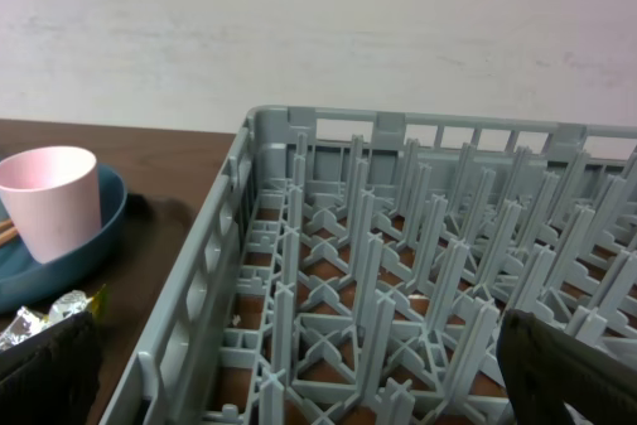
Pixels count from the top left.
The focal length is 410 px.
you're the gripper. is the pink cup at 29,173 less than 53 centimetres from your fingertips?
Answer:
yes
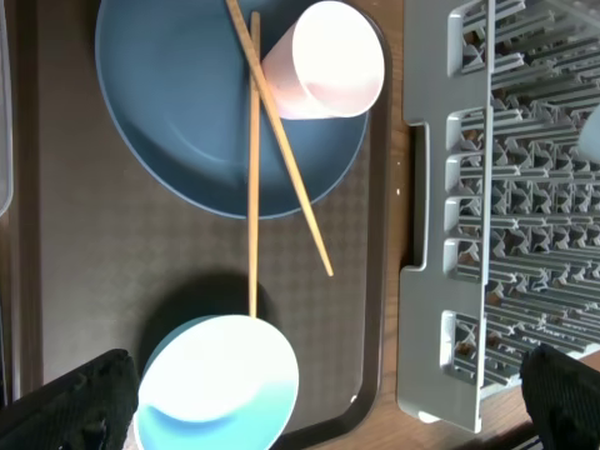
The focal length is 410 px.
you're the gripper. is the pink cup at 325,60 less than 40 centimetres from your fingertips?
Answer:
yes
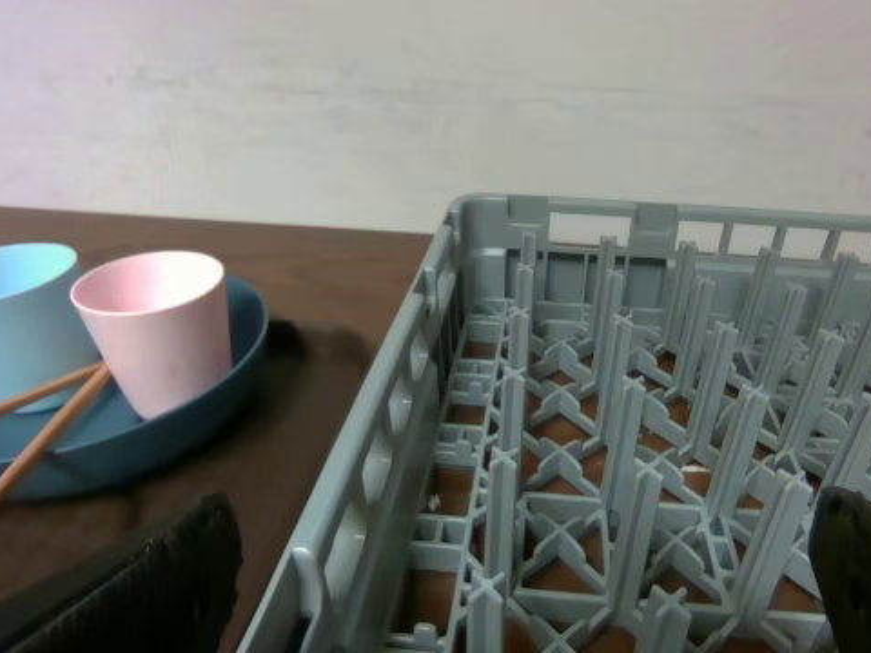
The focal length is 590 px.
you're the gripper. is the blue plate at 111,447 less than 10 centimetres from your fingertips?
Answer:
no
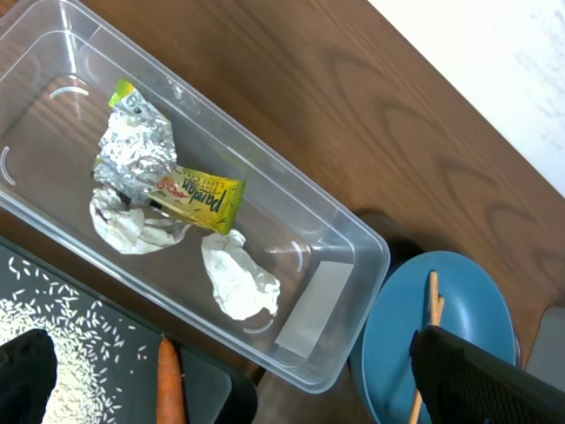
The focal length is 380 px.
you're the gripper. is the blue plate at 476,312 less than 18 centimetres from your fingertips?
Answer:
no
